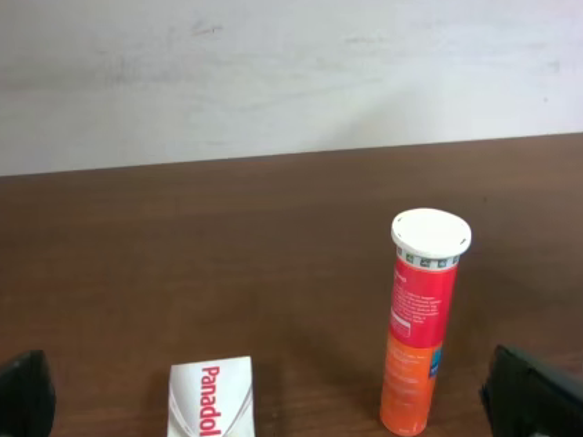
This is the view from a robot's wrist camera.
Query: Looking at the picture, what's the actual width of the white cap?
Result: My estimate is 0.034 meters.
